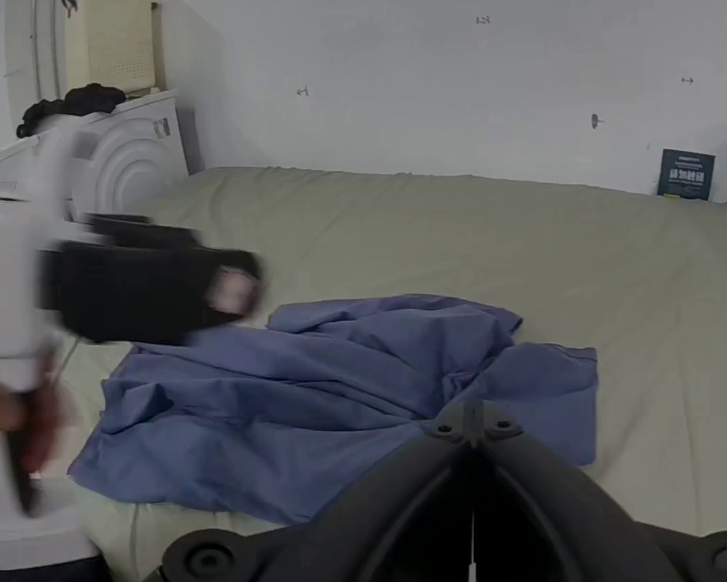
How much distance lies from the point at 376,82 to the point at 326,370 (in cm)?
102.3

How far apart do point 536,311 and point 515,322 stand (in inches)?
2.00

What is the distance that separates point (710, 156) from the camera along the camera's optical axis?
73.9 cm

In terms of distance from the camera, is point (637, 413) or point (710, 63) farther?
point (710, 63)

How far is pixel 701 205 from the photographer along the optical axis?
0.73 m

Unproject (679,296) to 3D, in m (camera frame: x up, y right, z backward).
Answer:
(-0.023, 0.472, -0.444)

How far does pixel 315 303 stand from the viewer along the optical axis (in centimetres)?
57.8

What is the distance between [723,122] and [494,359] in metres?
1.06

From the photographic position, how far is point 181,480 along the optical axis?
1.137ft

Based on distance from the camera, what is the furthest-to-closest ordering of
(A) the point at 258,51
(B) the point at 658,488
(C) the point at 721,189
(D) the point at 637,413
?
(A) the point at 258,51
(C) the point at 721,189
(D) the point at 637,413
(B) the point at 658,488

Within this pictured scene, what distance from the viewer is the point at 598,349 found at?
0.41 metres

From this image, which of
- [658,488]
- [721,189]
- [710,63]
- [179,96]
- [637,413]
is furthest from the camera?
[179,96]

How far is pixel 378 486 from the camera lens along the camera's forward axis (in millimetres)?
75

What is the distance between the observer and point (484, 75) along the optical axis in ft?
3.13

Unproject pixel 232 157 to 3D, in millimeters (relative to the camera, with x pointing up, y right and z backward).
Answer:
(547, -596, -1571)

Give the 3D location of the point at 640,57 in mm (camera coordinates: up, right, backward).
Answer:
(642, 724, -711)

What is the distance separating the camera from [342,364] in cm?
43.1

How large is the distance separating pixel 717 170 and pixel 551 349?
0.99 metres

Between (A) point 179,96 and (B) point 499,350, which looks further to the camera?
(A) point 179,96

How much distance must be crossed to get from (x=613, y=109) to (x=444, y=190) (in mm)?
554

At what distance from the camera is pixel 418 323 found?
0.43 meters

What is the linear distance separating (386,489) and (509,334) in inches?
15.70

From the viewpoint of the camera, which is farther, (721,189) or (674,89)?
(721,189)
